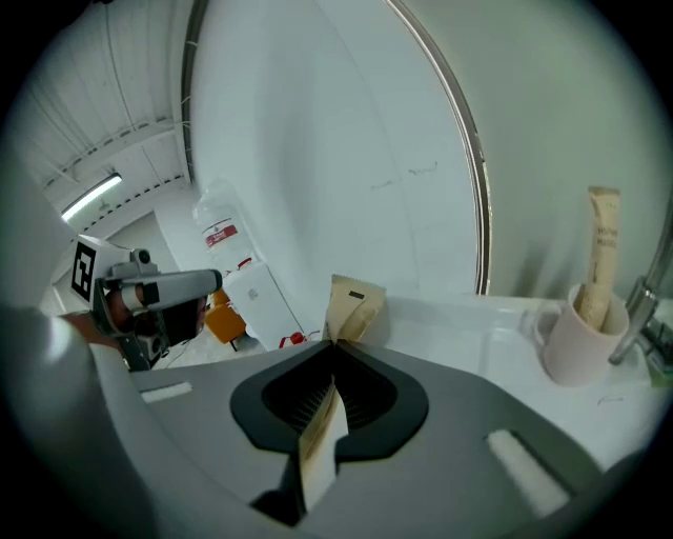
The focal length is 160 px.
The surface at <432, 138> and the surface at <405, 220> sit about 12 cm from each other.
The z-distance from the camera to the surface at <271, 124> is 32 cm.
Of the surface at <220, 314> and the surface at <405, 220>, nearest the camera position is the surface at <405, 220>.
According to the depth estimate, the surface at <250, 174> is 53 cm from the camera.
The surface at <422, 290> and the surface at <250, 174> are 69 cm apart.
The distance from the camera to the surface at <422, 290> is 27 cm.
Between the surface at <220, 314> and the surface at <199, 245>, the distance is 203 cm.
